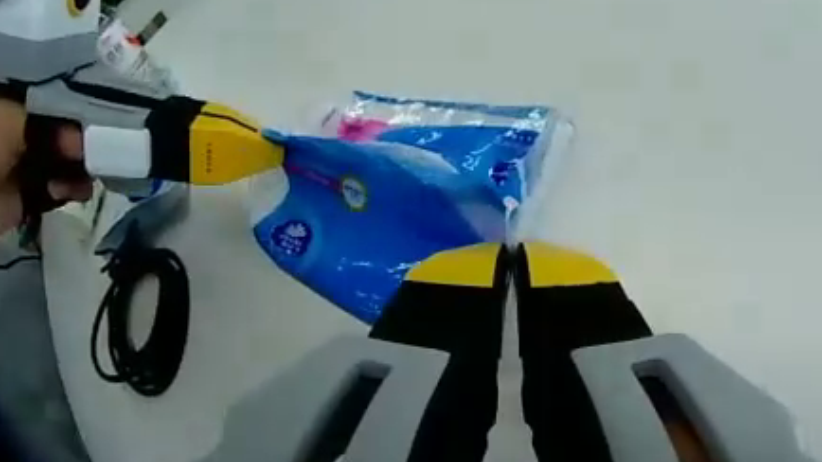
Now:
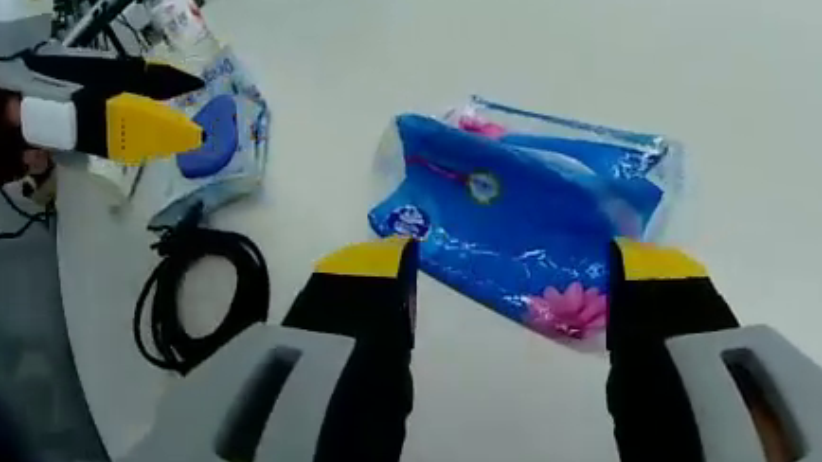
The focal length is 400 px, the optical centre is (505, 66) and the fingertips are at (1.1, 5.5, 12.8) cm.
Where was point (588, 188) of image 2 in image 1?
[443, 186]
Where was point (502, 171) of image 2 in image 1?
[368, 176]
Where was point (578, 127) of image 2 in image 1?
[460, 109]
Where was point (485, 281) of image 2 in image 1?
[360, 293]
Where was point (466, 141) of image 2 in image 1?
[337, 147]
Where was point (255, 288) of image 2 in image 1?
[176, 300]
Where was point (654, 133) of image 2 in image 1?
[535, 104]
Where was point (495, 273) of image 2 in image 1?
[368, 284]
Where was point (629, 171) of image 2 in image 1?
[493, 159]
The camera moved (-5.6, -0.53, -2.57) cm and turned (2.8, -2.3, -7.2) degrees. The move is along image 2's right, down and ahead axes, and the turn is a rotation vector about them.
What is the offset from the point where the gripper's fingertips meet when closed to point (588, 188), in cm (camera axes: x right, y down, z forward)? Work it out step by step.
Same point in image 1: (443, 186)
Lens distortion: small
Without the rotation = (443, 186) rotated by (-2.8, 2.3, 7.2) degrees = (443, 199)
Parallax in x = 443 − 588 = -145 px
Pixels from centre = 443 − 505 = -62 px
Depth = (focal length × move right − pixels from centre × move ahead) ÷ parallax = (400 × (-5.6) − (-62) × (-2.57)) ÷ (-145) = (-2240 − 159.34) ÷ (-145) = -2399.34 ÷ (-145) = 16.5 cm
Right of the camera ≈ 3.6 cm
Down from the camera ≈ 5.3 cm
Offset = (right, down, depth) − fingertips = (3.6, 5.3, 16.5) − (1.1, 5.5, 12.8) = (2.5, -0.2, 3.7) cm
Would the fingertips close on that exact spot? no
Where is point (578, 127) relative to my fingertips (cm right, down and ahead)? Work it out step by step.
Same point in image 1: (460, 109)
Lens distortion: small
Without the rotation = (460, 109) rotated by (-2.8, 2.3, 7.2) degrees = (470, 124)
Parallax in x = 470 − 578 = -108 px
Pixels from centre = 470 − 505 = -35 px
Depth = (focal length × move right − pixels from centre × move ahead) ÷ parallax = (400 × (-5.6) − (-35) × (-2.57)) ÷ (-108) = (-2240 − 89.95) ÷ (-108) = -2329.95 ÷ (-108) = 21.6 cm
Right of the camera = (x − centre x) × depth ÷ focal length = (578 − 505) × 21.6 ÷ 400 = 3.9 cm
Down from the camera = (y − centre y) × depth ÷ focal length = (127 − 66) × 21.6 ÷ 400 = 3.3 cm
Offset = (right, down, depth) − fingertips = (3.9, 3.3, 21.6) − (1.1, 5.5, 12.8) = (2.8, -2.2, 8.8) cm
Would the fingertips close on that exact spot? no
